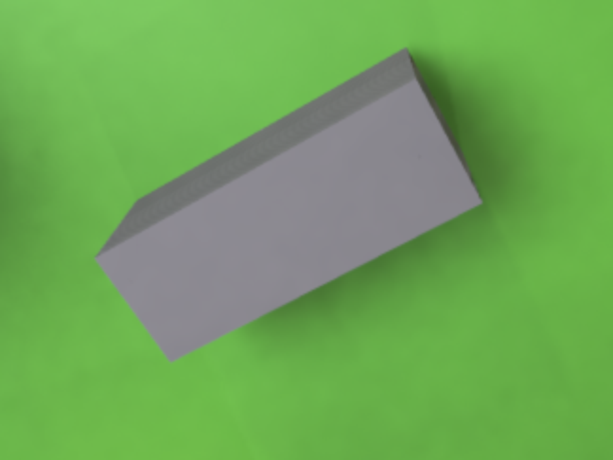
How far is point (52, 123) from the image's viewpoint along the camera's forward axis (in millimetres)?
251

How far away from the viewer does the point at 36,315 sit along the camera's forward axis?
0.899 feet

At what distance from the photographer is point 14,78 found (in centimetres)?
24.7

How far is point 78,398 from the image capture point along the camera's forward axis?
0.28 metres

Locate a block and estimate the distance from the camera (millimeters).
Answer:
[290,209], 209 millimeters

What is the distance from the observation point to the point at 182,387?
0.28 meters

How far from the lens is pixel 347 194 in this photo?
20.7cm

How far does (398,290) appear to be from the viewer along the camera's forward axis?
26.4cm

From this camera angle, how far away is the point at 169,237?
0.21 m
